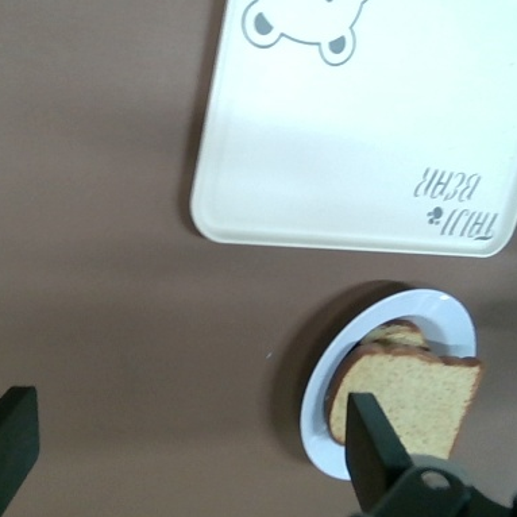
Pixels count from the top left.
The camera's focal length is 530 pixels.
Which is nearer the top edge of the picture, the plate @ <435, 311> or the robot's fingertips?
the plate @ <435, 311>
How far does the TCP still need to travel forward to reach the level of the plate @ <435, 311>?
35.6 cm
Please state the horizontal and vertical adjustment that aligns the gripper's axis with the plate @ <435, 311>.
22.0 cm right, 5.9 cm down
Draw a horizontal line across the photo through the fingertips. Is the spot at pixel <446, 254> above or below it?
above
